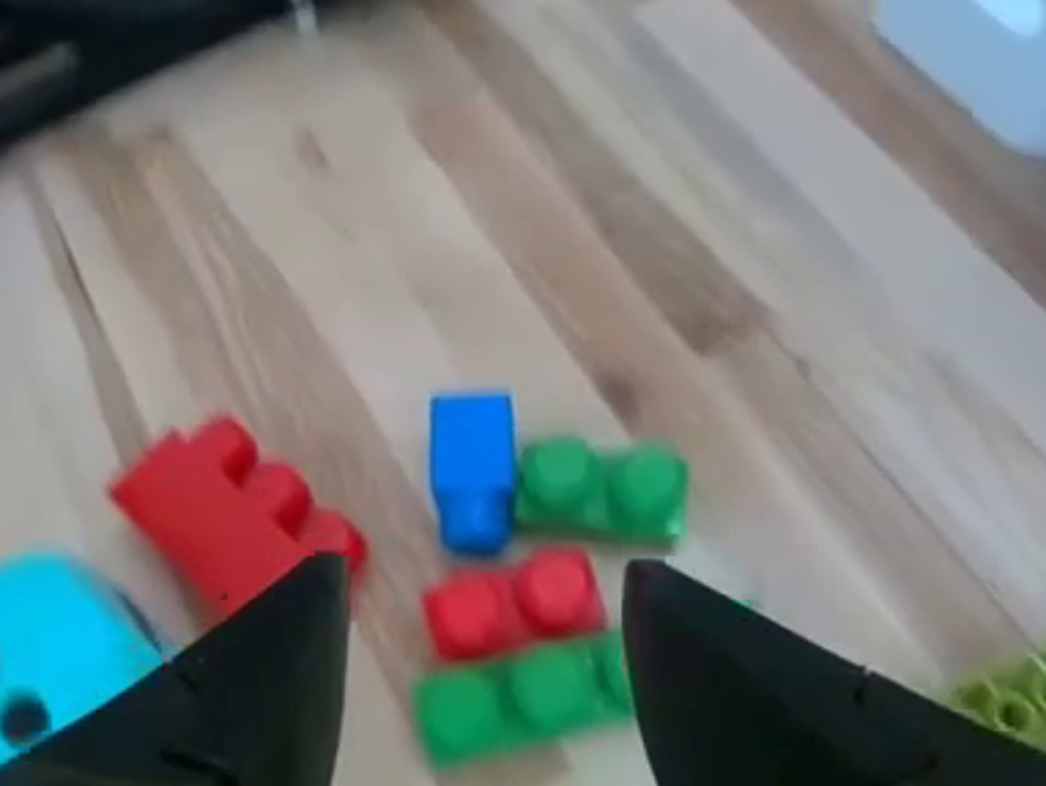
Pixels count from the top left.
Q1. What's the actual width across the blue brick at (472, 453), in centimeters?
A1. 3.1 cm

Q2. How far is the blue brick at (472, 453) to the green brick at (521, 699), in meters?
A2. 0.092 m

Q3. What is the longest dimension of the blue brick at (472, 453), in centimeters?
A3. 6.2 cm

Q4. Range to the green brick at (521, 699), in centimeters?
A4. 29.5 cm

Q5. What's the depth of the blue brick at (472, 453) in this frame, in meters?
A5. 0.335 m

